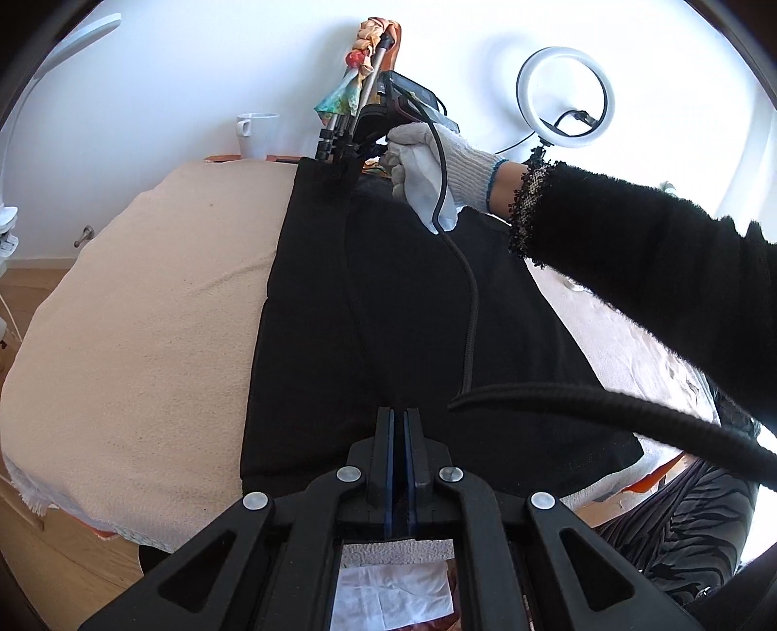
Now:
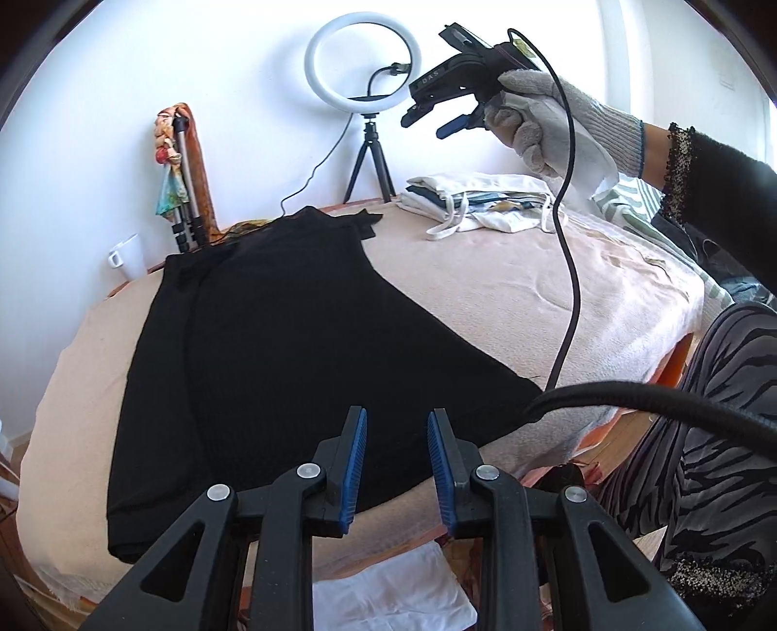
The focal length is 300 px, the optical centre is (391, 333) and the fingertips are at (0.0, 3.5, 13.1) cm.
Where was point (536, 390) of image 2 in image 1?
[640, 453]
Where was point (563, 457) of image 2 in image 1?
[605, 498]
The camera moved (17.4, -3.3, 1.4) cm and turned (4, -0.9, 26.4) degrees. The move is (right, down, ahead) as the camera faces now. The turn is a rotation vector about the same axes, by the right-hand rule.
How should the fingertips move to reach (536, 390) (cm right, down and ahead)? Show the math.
In image 1: (640, 453)
Lens distortion: too large to triangulate
Estimated depth ≈ 17.5 cm
Right of the camera ≈ 9.4 cm
Down from the camera ≈ 3.7 cm
From the fingertips = (right, down, depth) − fingertips = (9.4, 3.7, 17.5) − (0.0, 3.5, 13.1) = (9.4, 0.2, 4.4) cm
Would closing now pinch that exact spot? no
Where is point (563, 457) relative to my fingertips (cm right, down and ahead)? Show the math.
In image 1: (605, 498)
Lens distortion: too large to triangulate
Estimated depth ≈ 18.8 cm
Right of the camera ≈ 13.2 cm
Down from the camera ≈ 9.5 cm
From the fingertips = (right, down, depth) − fingertips = (13.2, 9.5, 18.8) − (0.0, 3.5, 13.1) = (13.2, 6.0, 5.7) cm
Would closing now pinch that exact spot? no
